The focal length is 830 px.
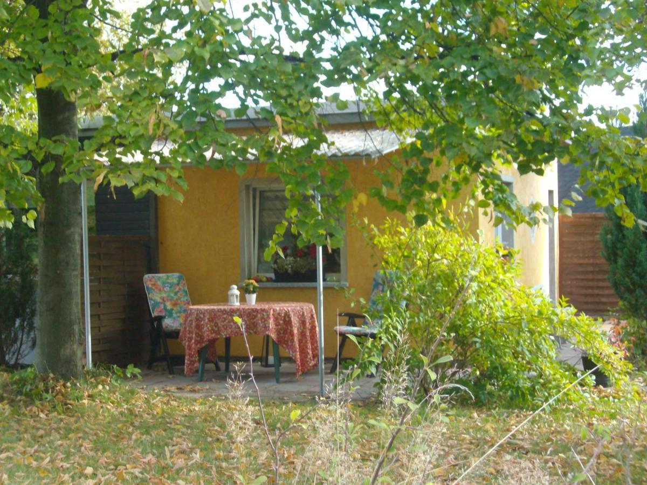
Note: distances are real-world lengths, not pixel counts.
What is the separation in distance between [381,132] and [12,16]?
4887 millimetres

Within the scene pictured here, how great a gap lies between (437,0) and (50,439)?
415 centimetres

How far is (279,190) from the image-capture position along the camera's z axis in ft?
35.9

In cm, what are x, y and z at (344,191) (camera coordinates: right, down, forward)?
(14, -34, 545)

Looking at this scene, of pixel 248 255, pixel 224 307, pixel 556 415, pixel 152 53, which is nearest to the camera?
pixel 152 53

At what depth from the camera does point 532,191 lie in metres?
13.0

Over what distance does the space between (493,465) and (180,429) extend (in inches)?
101

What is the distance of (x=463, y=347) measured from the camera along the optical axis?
7.36m

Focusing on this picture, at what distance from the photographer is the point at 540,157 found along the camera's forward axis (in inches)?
202

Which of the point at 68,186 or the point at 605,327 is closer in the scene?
the point at 68,186

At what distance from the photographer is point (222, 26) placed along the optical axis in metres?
4.82

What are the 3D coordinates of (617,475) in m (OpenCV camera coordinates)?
(1.74, 1.38, 4.89)

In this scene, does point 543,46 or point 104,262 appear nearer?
point 543,46

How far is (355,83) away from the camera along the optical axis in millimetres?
5484

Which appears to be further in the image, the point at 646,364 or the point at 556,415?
the point at 646,364

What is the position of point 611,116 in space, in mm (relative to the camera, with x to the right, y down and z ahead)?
(1823, -796, 5234)

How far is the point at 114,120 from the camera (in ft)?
17.2

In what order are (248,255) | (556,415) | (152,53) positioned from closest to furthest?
(152,53), (556,415), (248,255)

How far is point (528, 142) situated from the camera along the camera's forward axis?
5094 millimetres

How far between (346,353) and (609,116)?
5717mm

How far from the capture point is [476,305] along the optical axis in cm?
716

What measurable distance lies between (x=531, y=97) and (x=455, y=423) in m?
2.76

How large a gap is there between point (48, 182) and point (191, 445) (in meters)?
2.82
